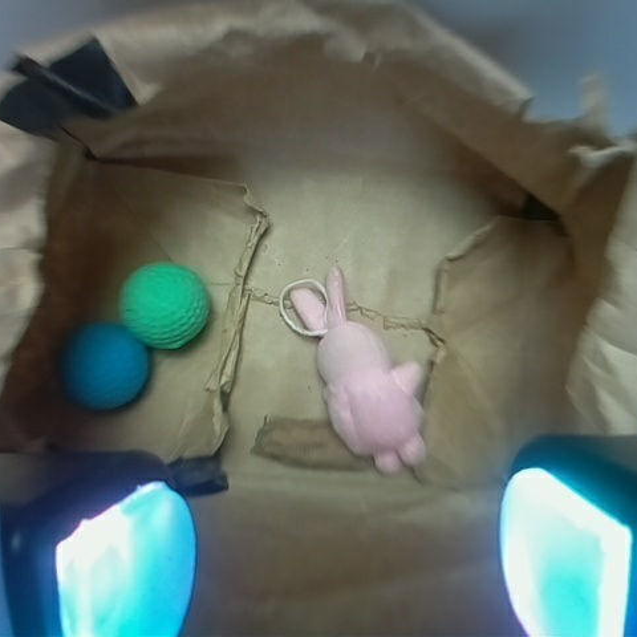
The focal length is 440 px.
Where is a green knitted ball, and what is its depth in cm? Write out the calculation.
Position in the image: (165, 307)
Edges: (120, 306), (210, 306)
Apparent size = 210 - 120 = 90 px
Physical size ≈ 4.0 cm
Distance from the camera = focal length * physical size / apparent size = 440 * 4.0 / 90 = 19.6 cm
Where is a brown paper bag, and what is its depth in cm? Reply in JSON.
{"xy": [362, 201], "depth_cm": 23.8}
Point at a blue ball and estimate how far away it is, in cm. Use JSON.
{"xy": [105, 366], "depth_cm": 19.2}
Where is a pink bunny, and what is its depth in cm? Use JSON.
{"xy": [365, 385], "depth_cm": 20.3}
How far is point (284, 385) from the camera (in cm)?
23.1
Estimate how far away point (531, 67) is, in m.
0.196
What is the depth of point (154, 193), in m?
0.226
